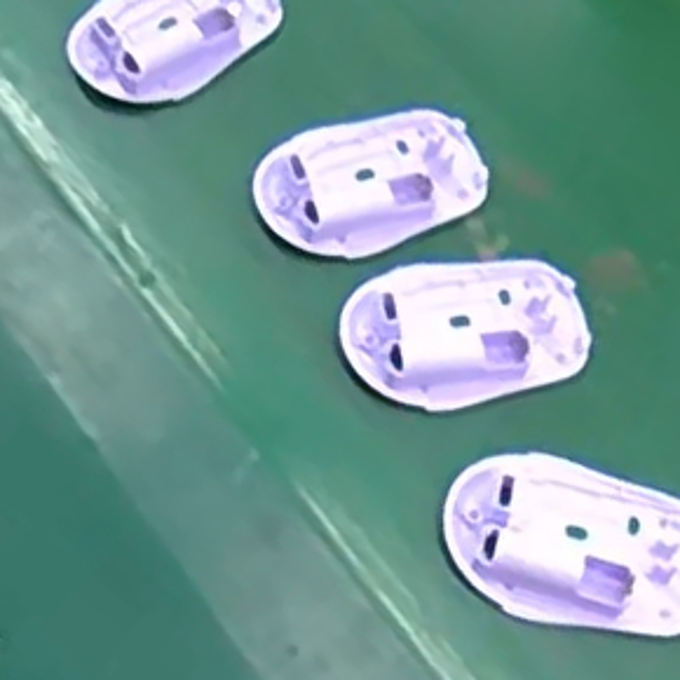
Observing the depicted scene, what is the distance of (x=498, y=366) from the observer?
1.721 ft

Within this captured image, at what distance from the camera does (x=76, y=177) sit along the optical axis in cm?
55.6

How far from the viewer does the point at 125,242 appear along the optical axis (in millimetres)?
547

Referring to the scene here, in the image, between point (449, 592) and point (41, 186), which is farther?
point (41, 186)

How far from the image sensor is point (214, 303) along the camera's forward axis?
539mm

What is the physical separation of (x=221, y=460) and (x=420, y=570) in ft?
0.275

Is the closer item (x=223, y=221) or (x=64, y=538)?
(x=64, y=538)

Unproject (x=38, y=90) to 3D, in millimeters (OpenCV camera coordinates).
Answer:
(-130, -108, 575)

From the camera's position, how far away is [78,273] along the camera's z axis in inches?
21.01

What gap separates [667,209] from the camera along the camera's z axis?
571mm

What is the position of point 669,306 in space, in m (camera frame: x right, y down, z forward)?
(0.131, -0.014, 0.552)

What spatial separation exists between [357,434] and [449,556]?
0.188 feet

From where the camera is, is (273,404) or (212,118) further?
(212,118)

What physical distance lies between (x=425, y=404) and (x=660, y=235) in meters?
0.127

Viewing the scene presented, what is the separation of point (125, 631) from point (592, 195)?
26.4cm

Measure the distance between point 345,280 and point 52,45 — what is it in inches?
6.76

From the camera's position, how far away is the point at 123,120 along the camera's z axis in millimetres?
575

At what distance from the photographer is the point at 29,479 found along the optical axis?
49.3 centimetres

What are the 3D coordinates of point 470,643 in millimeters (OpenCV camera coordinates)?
(46, 108, 482)

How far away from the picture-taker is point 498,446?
51.6 centimetres

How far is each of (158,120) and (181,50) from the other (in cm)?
3.2
